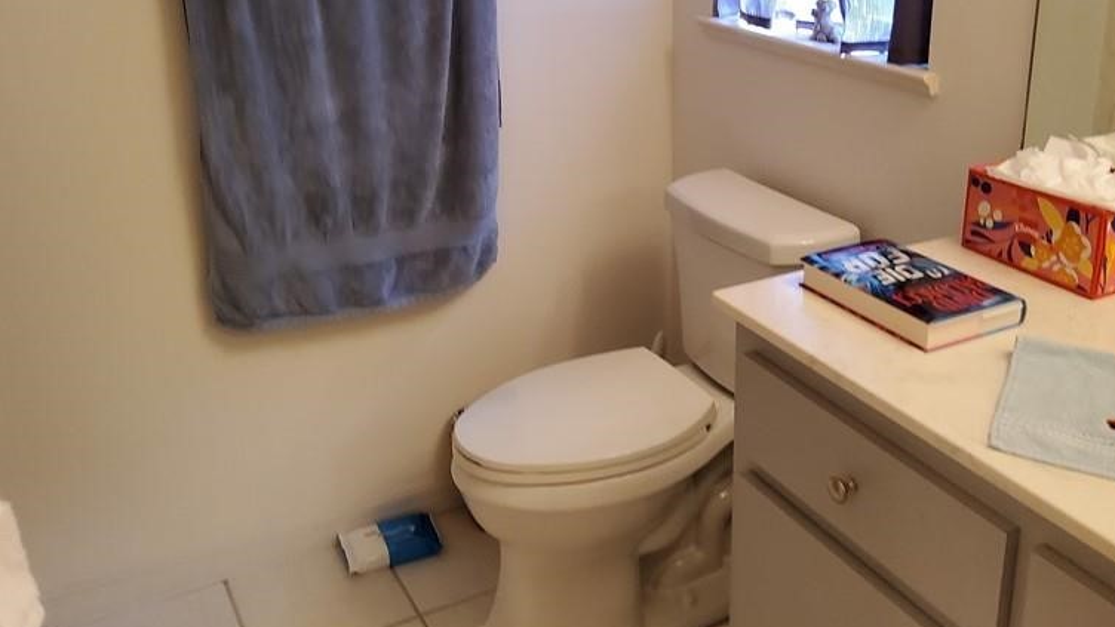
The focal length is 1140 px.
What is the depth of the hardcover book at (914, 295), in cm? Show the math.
Opposite edges: (816, 253), (1001, 332)
Actual span ≈ 25.6 cm
Span in the image = √((1001 - 816)² + (332 - 253)²) = 201 px
Depth = focal length × actual span / span in the image = 1140 × 25.6 / 201 = 145.2 cm
